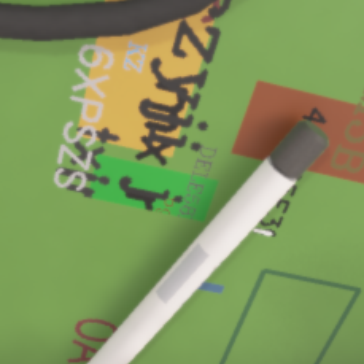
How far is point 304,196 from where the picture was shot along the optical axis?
0.483 feet

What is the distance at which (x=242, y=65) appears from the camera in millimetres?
130

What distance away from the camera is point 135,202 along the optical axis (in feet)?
0.479

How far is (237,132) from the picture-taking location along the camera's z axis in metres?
0.138
